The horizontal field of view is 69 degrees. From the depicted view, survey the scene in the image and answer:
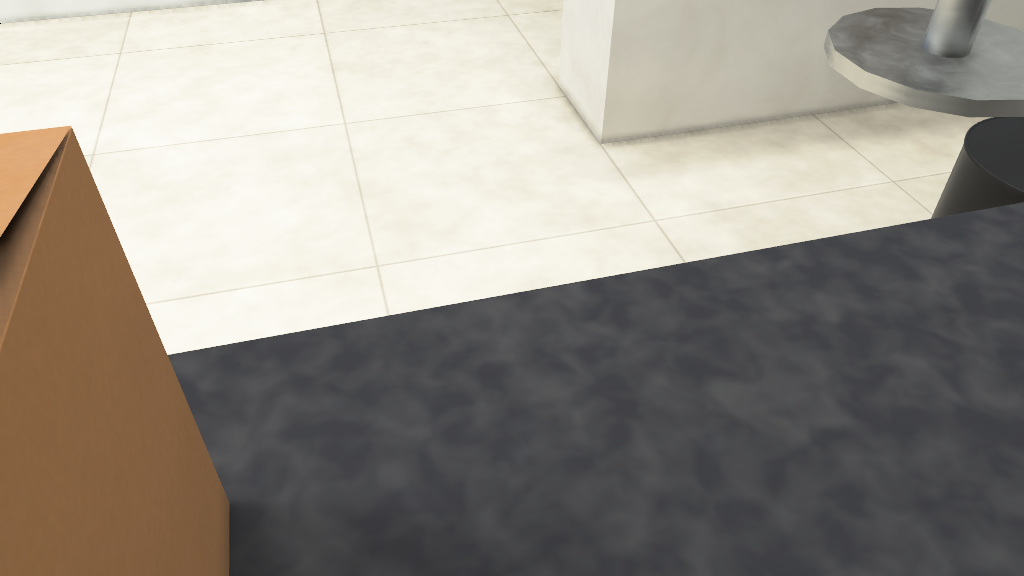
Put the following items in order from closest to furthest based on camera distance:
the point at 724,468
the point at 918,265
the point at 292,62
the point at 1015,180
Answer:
the point at 724,468 → the point at 918,265 → the point at 1015,180 → the point at 292,62

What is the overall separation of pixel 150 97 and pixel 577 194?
1.820m

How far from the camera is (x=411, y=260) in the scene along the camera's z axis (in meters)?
2.272

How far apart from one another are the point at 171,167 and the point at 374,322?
214.9 cm

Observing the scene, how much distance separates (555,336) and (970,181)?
147.4cm

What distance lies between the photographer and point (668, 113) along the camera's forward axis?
2.796 m

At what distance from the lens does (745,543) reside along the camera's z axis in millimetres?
637

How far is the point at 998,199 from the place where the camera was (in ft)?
5.705

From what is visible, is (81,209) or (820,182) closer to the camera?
(81,209)

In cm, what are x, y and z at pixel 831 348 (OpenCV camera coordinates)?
(34.5, 6.5, 81.3)

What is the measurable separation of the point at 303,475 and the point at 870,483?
515mm

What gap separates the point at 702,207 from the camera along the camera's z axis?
8.189 feet

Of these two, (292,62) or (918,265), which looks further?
(292,62)

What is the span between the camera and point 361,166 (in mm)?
2670

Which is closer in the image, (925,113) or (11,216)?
(11,216)

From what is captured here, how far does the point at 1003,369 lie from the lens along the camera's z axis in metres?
0.792

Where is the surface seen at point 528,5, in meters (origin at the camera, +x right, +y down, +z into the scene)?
(0.084, -1.443, 3.844)

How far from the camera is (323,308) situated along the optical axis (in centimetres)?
210.8

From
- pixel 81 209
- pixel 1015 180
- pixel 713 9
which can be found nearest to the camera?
pixel 81 209

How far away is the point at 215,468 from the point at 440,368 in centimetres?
23.4

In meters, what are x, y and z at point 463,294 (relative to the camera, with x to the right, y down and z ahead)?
(-0.139, 0.019, 2.157)

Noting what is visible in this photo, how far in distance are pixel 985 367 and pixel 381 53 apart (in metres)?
3.037

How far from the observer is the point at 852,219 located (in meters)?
2.451
